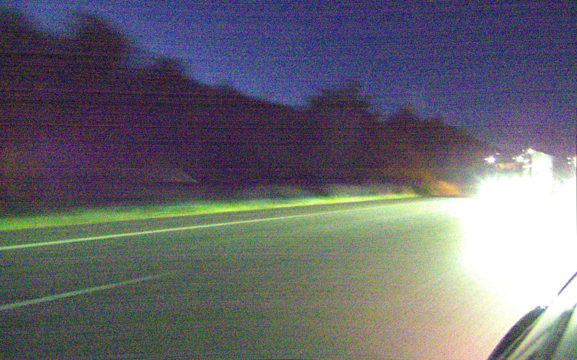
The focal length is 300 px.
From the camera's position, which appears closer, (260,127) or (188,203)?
(188,203)

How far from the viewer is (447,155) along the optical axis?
44525mm

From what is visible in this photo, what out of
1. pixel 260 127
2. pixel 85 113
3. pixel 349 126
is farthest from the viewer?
pixel 349 126

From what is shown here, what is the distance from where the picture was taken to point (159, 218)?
10556mm

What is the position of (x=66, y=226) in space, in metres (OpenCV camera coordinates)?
(-6.54, 1.45, 8.94)

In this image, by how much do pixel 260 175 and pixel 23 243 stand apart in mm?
14340

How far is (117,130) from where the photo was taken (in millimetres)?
16177

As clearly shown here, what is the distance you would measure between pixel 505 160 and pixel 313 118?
16678 mm

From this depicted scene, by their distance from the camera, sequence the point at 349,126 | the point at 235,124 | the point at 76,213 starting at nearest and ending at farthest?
the point at 76,213 < the point at 235,124 < the point at 349,126

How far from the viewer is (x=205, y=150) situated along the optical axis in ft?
59.7

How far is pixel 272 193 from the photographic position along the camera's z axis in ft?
50.3

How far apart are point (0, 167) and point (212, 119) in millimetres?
10061

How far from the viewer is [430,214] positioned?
1223cm

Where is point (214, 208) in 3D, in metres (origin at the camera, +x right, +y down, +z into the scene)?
(-3.00, 1.33, 12.74)

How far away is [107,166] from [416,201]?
17.9 m

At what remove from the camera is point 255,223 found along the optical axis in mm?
9740

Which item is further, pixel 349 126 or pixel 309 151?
pixel 349 126

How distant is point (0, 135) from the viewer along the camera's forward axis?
45.4 feet

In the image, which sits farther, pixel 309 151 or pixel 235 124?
pixel 309 151

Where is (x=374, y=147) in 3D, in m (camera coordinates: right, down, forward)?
(9.33, -2.94, 30.99)

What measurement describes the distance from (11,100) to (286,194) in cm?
1381

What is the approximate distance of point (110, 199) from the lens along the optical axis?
11.1 meters

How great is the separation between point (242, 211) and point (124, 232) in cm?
543
